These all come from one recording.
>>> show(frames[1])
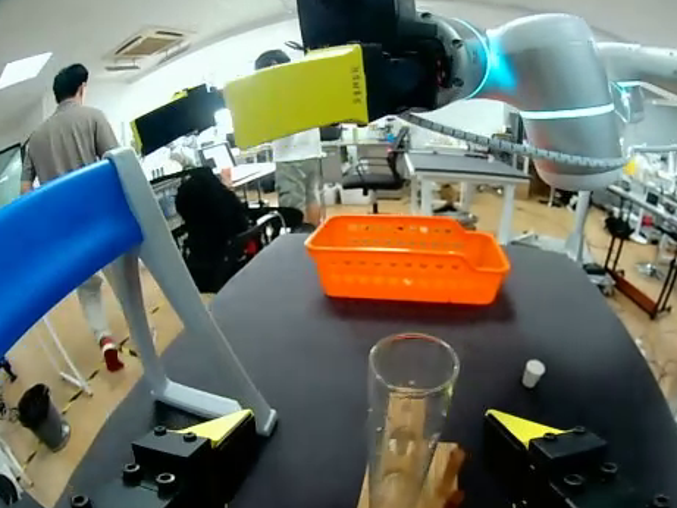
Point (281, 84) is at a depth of 7.7 cm.
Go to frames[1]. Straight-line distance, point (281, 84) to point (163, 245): 16.7 cm.
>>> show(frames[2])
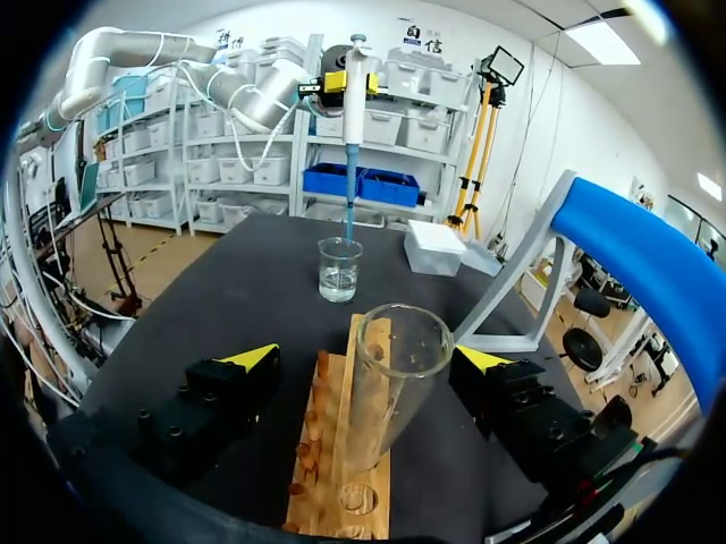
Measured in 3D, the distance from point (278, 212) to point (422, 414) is 199.8 cm.
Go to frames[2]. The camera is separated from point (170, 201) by 205.5 cm.
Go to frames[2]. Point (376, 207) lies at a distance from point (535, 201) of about 183.9 cm.
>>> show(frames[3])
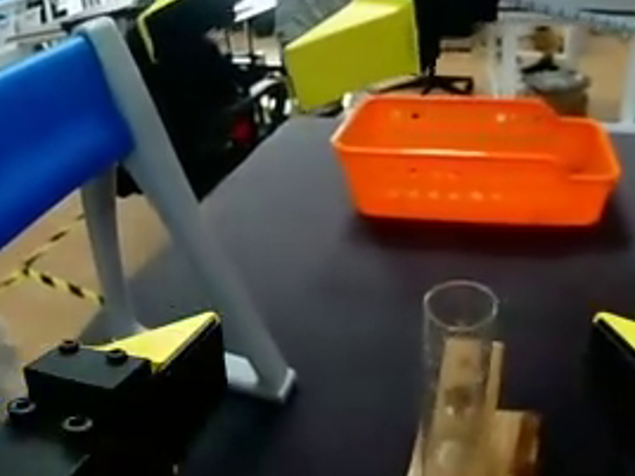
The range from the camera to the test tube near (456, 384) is 15.1 cm.
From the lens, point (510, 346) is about 37.5 cm away.
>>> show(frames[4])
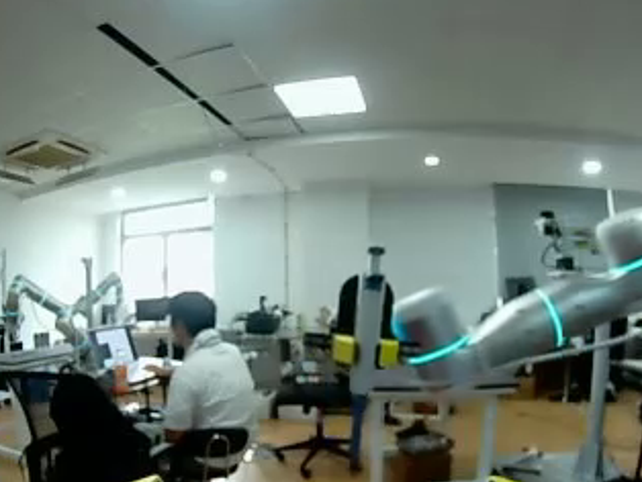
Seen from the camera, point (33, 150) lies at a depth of 336.5 cm.
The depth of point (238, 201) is 553.0 cm.
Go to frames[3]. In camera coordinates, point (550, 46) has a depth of 325.8 cm.
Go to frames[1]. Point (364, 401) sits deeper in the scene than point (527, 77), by 8.9 cm.
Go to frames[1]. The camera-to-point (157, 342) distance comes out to 162.5 cm.
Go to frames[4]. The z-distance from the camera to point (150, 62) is 245.2 cm.
